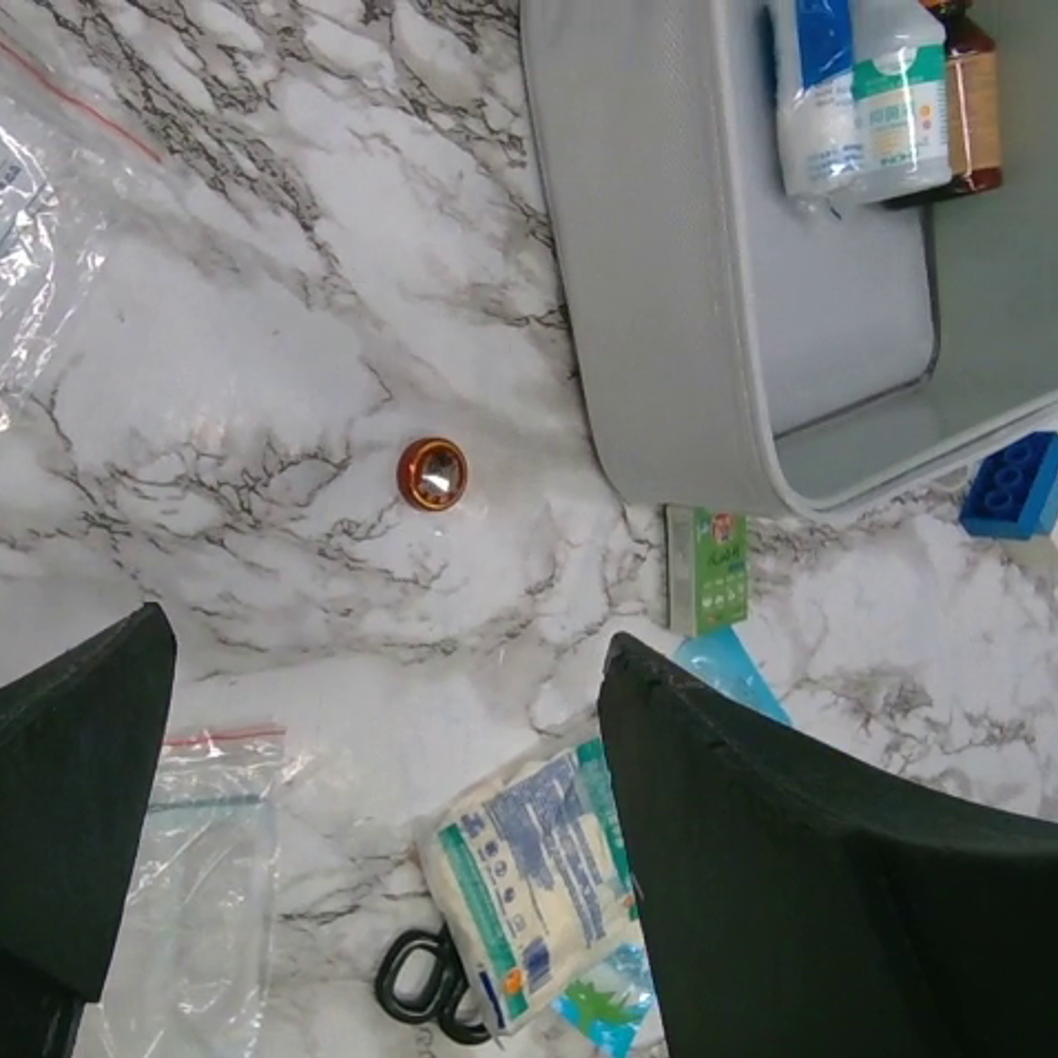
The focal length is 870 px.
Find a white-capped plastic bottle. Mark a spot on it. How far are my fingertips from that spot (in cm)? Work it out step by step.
Where the fingertips would meet: at (373, 651), depth ≈ 14.9 cm
White-capped plastic bottle: at (899, 76), depth ≈ 35.5 cm
Ahead = object depth - fingertip depth = 35.5 - 14.9 = 20.6 cm
Right of the fingertips ≈ 20.9 cm
Down from the fingertips ≈ -21.1 cm
Total distance = √(ahead² + right² + down²) = √(20.6² + 20.9² + (-21.1)²) = 36.1 cm
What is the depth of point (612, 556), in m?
0.361
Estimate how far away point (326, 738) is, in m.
0.300
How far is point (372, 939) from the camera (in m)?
0.319
